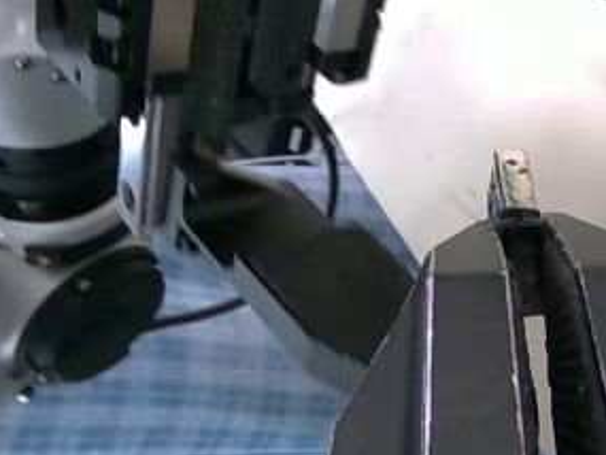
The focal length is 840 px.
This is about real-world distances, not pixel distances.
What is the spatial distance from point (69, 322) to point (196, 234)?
0.601 feet

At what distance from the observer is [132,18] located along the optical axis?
0.467 ft

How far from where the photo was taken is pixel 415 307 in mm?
72

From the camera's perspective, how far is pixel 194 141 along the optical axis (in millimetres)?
164

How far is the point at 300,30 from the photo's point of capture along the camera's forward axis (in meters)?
0.15

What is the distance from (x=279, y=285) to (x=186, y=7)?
50mm

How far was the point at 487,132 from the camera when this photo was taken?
0.27 meters

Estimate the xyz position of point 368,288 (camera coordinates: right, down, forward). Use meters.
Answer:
(0.012, 0.010, 0.143)

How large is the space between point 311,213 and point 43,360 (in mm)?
205

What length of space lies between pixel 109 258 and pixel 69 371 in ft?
0.16

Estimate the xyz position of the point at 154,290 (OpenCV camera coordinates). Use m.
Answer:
(-0.057, 0.024, 0.343)

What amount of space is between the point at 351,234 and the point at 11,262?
0.20m

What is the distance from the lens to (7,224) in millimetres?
298

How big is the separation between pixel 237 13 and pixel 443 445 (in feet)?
0.34

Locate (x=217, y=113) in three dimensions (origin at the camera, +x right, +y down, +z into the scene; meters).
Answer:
(-0.015, -0.021, 0.159)

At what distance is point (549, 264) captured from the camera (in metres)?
0.08

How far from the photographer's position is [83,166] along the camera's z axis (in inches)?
10.99

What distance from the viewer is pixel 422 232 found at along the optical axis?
30.5 cm
